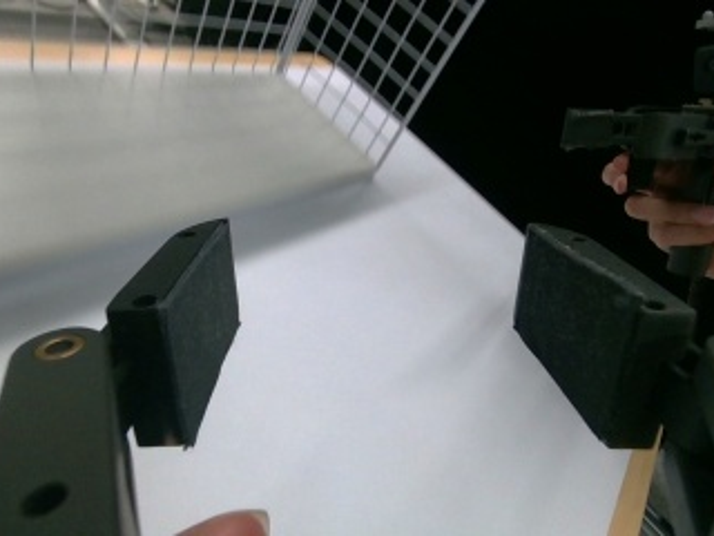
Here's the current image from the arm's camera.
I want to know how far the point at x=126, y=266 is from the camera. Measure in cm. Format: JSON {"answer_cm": 27.1}
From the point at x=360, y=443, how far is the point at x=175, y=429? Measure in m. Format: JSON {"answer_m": 0.204}
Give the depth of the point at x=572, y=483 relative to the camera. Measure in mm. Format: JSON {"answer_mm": 325}
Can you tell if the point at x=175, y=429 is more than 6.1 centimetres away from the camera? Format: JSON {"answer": true}
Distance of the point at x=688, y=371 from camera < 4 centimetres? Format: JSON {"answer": false}
